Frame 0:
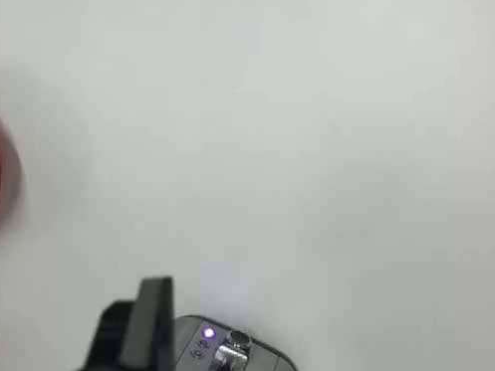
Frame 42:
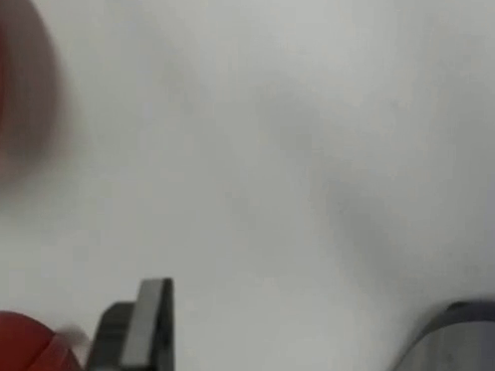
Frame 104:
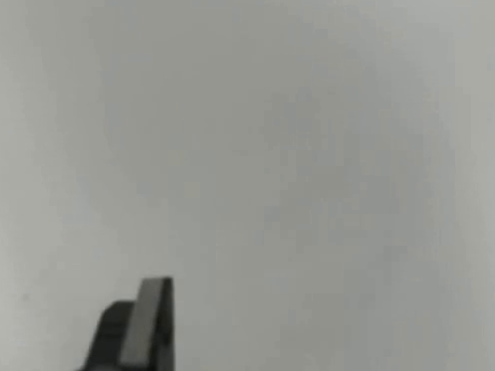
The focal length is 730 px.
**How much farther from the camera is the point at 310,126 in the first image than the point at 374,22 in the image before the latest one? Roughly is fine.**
39 cm

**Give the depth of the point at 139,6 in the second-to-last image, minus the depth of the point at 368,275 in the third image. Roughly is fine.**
-5 cm

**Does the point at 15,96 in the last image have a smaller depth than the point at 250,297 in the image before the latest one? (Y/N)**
Y

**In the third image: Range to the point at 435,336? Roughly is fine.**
About 36 cm

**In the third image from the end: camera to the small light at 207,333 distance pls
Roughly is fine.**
About 67 cm

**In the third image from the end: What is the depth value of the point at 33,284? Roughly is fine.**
About 76 cm

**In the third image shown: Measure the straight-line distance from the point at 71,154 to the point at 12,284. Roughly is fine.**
About 7 cm

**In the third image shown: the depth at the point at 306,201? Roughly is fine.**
About 34 cm

